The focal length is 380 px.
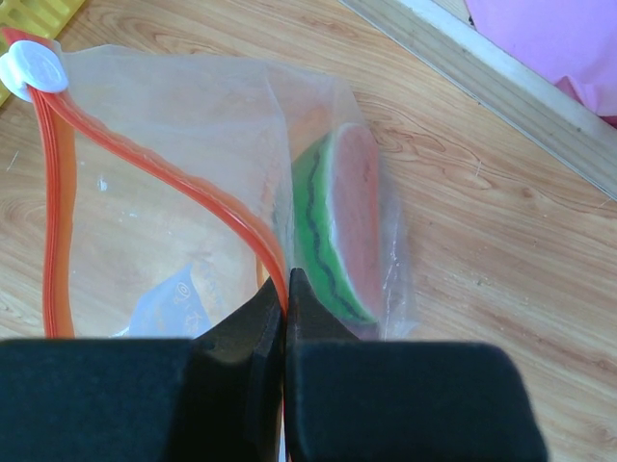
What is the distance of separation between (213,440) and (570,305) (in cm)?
37.1

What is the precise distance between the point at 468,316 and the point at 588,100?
0.639ft

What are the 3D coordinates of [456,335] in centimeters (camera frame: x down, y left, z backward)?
(9.4, -13.3, -32.9)

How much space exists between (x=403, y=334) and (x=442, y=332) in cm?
3.5

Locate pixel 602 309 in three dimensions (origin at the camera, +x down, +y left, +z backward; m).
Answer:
(0.070, -0.257, -0.321)

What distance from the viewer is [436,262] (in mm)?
331

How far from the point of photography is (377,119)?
33.7 cm

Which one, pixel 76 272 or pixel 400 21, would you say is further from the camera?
pixel 76 272

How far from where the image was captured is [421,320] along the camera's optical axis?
331mm

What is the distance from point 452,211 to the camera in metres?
0.33

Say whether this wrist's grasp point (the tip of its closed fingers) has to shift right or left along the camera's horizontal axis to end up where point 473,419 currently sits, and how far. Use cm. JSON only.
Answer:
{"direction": "right", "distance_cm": 2.0}

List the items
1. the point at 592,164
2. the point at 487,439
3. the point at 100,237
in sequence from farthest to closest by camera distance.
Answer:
the point at 100,237 > the point at 592,164 > the point at 487,439

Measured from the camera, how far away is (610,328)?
0.32 meters

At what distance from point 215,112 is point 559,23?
31.4 cm

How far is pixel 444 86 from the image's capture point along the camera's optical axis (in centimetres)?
33.3

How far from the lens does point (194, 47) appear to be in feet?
1.15

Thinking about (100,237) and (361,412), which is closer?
(361,412)

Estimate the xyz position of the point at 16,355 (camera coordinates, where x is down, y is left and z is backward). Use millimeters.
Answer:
(11, 25, -32)

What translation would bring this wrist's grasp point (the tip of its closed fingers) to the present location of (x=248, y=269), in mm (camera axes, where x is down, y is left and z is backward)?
(18, 46, -192)

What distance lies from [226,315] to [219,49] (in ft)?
0.81

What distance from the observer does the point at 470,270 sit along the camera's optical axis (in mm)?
329

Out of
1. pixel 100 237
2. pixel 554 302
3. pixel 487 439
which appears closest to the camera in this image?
pixel 487 439

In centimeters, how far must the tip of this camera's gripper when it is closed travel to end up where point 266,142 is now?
22.9

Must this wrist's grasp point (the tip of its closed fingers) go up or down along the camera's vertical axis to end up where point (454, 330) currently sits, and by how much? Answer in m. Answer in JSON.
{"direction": "down", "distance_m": 0.071}

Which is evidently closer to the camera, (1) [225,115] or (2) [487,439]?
(2) [487,439]

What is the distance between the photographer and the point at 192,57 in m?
0.35

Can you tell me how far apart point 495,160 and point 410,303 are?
14.8 cm
